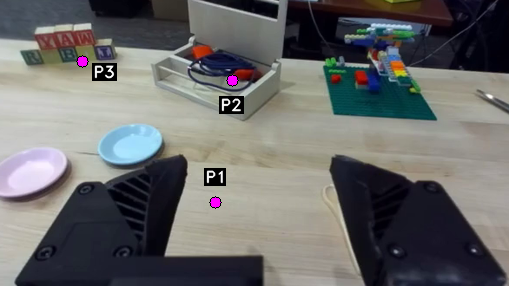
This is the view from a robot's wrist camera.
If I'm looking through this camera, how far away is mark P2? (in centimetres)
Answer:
Estimated at 49.4 cm.
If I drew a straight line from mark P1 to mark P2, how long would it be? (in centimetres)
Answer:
~21.4 cm
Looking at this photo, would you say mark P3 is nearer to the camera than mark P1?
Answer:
no
